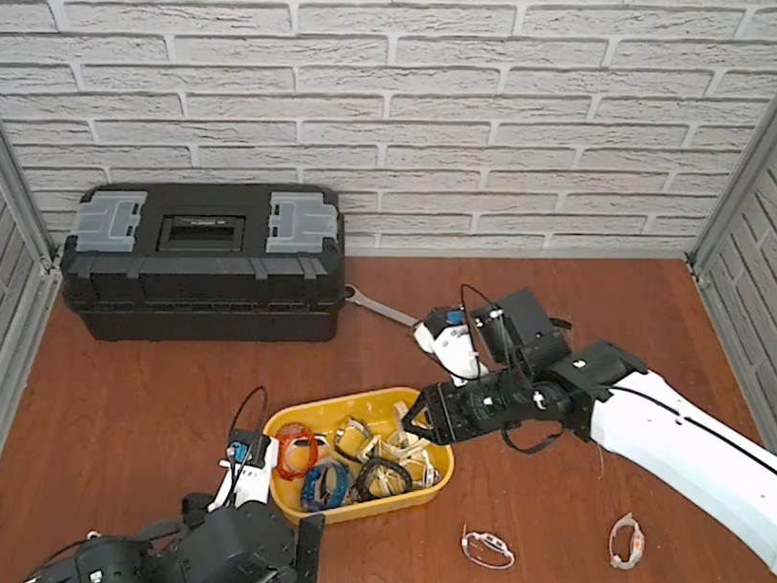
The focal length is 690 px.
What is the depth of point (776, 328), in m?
1.068
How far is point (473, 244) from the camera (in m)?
1.264
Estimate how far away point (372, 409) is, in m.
0.983
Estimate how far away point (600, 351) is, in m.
0.610
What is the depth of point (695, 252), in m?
1.257
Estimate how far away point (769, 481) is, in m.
0.481
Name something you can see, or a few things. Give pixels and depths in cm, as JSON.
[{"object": "black grey toolbox", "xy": [217, 262], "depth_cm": 97.8}]
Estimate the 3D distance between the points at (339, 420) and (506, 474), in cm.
24.6
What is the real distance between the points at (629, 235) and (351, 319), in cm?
53.6
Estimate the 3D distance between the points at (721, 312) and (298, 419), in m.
0.796
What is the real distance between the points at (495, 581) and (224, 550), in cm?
50.4
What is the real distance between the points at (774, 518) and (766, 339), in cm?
74.9
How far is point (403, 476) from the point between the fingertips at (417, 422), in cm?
10.9
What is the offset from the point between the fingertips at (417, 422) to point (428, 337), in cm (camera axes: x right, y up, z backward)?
0.6, 10.4, 5.1
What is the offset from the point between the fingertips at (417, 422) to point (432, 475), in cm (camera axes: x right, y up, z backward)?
2.9, -8.2, -8.9
